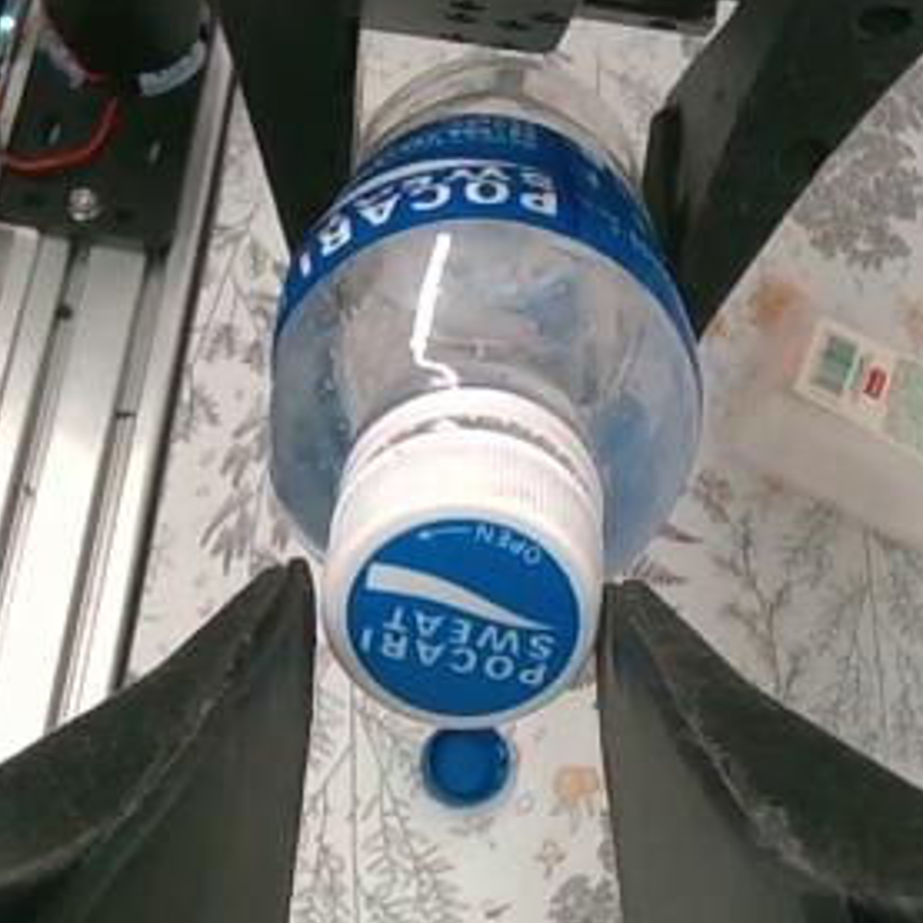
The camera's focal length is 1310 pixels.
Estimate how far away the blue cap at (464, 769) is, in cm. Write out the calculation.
Real size ≈ 3.2 cm
Opposite edges: (421, 769), (511, 769)
Size in pixels = 511 - 421 = 90 px
Depth = focal length × real size / size in pixels = 1310 × 3.2 / 90 = 46.6 cm
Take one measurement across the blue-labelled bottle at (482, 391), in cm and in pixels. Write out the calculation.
Real size ≈ 5.9 cm
Opposite edges: (271, 465), (686, 320)
Size in pixels = √((686 - 271)² + (465 - 320)²) = 440 px
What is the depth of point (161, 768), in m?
0.089
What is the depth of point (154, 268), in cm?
53.0
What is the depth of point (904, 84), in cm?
65.0
